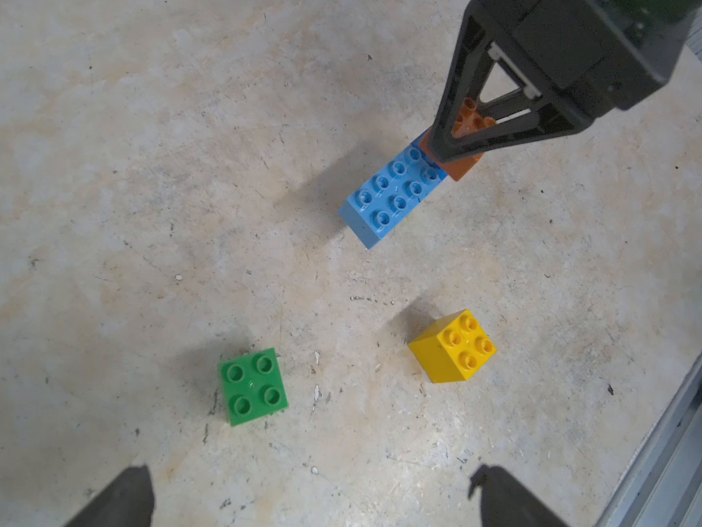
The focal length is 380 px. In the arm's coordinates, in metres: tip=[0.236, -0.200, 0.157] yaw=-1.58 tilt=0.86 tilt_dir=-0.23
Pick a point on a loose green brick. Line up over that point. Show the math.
Loose green brick: pixel (253, 385)
Spot straight below the gripper: (242, 441)
Offset right in the image ≈ 0.000 m
Offset up in the image ≈ 0.027 m
Image right, in the arm's axes = (cos(yaw), sin(yaw)) = (cos(-1.58), sin(-1.58)) = (-0.009, -1.000)
Image up, in the arm's axes = (-sin(yaw), cos(yaw)) = (1.000, -0.009)
Move = offset right · image right + offset up · image up = 0.000 · (-0.009, -1.000) + 0.027 · (1.000, -0.009) = (0.027, 0.000) m
Goal = tip + move = (0.236, -0.200) + (0.027, 0.000) = (0.263, -0.200) m
Length of the move = √(0.027² + 0.000²) = 0.027 m
Lined up before the move (within 0.02 m)? 0.027 ≥ 0.02, so no
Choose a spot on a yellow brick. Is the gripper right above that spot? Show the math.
Yellow brick: pixel (451, 345)
Spot straight below the gripper: (242, 441)
Offset right in the image ≈ 0.121 m
Offset up in the image ≈ 0.051 m
Image right, in the arm's axes = (cos(yaw), sin(yaw)) = (cos(-1.58), sin(-1.58)) = (-0.009, -1.000)
Image up, in the arm's axes = (-sin(yaw), cos(yaw)) = (1.000, -0.009)
Move = offset right · image right + offset up · image up = 0.121 · (-0.009, -1.000) + 0.051 · (1.000, -0.009) = (0.050, -0.121) m
Goal = tip + move = (0.236, -0.200) + (0.050, -0.121) = (0.286, -0.321) m
Length of the move = √(0.050² + (-0.121)²) = 0.131 m
Lined up (within 0.02 m)? 0.131 ≥ 0.02, so no
